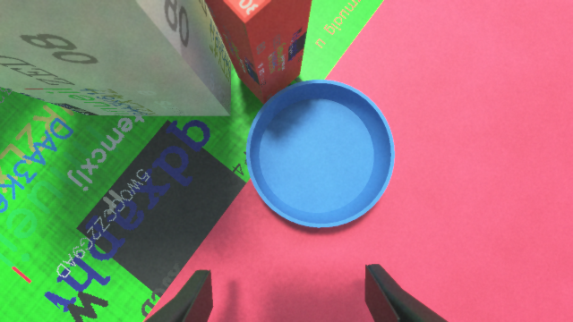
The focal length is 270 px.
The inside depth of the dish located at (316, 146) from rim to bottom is 1.7 cm.
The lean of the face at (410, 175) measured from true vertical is 90°.
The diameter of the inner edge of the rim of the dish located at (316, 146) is 7.5 cm.
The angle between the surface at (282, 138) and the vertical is 90°.
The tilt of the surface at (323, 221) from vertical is 11°.
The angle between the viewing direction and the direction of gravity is 4°.
